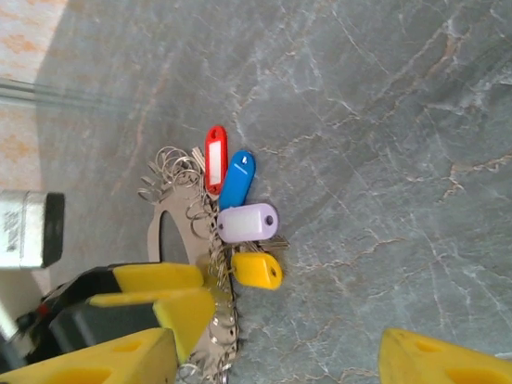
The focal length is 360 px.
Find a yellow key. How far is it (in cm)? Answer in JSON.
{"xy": [255, 269], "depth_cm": 22.3}
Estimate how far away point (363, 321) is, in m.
0.176
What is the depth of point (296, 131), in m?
0.204
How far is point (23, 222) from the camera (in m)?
0.191
